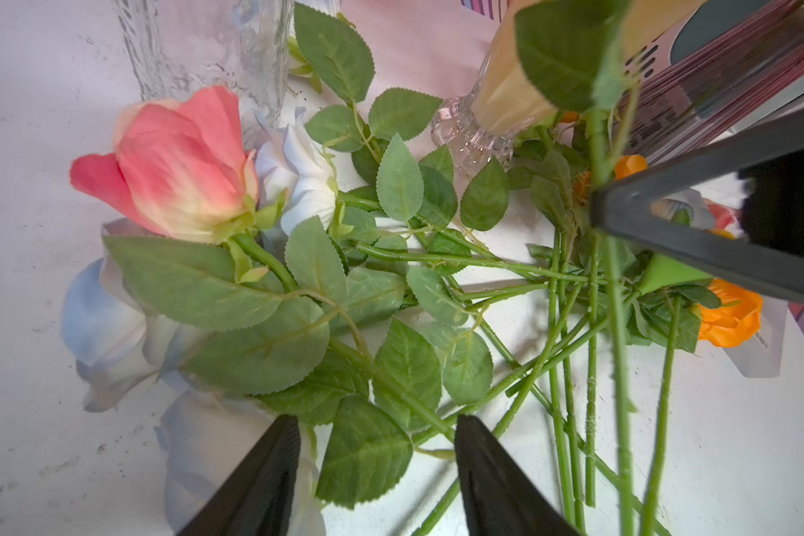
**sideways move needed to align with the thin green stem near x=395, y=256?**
Right by 0.6 inches.

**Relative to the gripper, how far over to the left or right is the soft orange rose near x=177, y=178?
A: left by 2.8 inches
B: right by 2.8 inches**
A: left by 2.8 inches

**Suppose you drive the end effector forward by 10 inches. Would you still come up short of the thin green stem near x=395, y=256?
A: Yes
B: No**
B: No

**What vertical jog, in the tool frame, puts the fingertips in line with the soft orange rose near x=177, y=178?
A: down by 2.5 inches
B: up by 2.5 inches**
B: up by 2.5 inches

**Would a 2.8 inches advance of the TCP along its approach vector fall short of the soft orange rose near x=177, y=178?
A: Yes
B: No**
B: No

